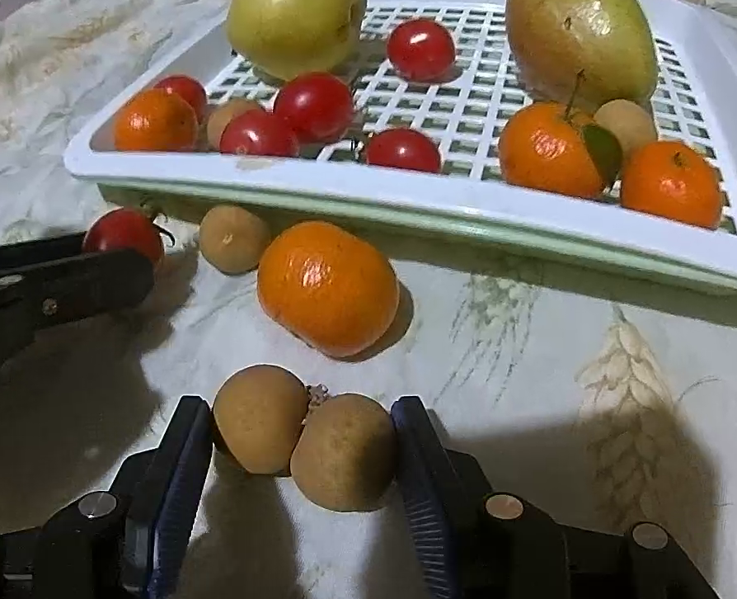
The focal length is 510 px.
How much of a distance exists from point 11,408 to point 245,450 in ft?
0.333

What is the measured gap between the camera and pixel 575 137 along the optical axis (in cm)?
14.5

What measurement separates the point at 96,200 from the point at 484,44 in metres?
0.226

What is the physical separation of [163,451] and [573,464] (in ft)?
0.330

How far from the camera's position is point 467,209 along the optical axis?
135mm

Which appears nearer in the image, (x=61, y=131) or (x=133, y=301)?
(x=133, y=301)

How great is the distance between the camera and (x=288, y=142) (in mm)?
182

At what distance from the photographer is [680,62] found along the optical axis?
0.774ft

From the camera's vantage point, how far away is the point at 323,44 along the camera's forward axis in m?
0.216

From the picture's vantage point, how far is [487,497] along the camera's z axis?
82 millimetres

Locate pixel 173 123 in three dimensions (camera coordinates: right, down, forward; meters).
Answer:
(-0.080, -0.074, 0.193)

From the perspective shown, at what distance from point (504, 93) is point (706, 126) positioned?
0.341ft

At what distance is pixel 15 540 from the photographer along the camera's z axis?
6.4 cm

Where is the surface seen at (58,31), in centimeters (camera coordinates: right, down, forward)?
(-27.8, -24.9, 35.6)

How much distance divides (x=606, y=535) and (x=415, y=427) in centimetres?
4.6

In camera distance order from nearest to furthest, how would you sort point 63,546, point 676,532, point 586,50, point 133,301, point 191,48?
point 63,546 < point 676,532 < point 133,301 < point 586,50 < point 191,48

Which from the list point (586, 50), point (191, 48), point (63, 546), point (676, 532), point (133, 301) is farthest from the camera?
point (191, 48)

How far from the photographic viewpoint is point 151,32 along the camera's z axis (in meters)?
0.352

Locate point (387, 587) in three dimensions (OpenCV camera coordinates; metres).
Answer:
(0.007, 0.069, 0.108)

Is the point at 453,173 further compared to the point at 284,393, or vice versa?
the point at 453,173

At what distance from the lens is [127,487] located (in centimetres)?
7.9

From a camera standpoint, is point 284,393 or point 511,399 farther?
point 511,399

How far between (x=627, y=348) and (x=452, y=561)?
0.100 metres
